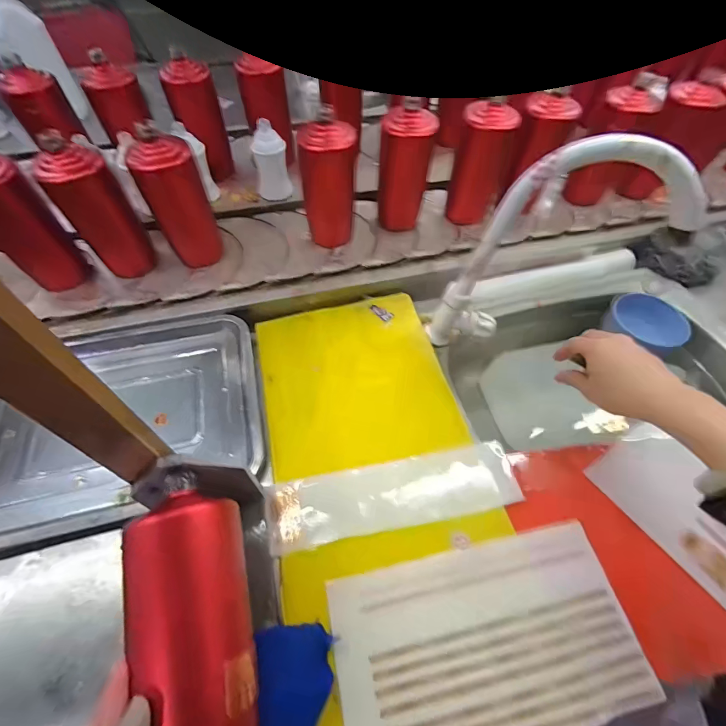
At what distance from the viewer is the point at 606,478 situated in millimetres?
428

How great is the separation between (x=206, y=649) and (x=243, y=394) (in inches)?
11.12

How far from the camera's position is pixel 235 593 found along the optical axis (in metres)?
0.279

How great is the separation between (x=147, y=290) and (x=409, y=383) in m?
0.431

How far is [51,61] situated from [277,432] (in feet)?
3.352

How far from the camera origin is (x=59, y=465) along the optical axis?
1.408ft

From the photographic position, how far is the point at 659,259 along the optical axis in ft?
2.096

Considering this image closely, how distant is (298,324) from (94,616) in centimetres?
40.0

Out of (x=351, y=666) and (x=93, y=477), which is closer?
(x=351, y=666)

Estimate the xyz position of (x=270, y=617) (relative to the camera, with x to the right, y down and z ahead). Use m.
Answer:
(-0.086, 0.236, 0.342)

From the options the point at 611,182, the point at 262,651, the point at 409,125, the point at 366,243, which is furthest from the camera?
the point at 611,182

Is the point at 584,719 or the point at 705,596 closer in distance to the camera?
the point at 584,719

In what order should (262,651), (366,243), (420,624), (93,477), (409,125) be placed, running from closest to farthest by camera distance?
(262,651) < (420,624) < (93,477) < (409,125) < (366,243)

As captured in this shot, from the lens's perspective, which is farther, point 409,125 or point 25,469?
point 409,125

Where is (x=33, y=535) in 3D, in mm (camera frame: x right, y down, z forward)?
(-339, 177, 378)

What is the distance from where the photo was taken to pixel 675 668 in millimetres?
352

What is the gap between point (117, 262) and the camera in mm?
584

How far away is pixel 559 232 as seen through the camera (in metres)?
0.685

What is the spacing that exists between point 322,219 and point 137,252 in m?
0.300

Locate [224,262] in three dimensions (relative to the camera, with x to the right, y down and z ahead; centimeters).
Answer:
(-23.1, -16.8, 61.3)

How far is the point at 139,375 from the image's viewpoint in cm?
49.9

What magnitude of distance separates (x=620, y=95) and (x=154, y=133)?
2.308 feet

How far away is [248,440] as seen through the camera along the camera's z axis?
1.454 feet
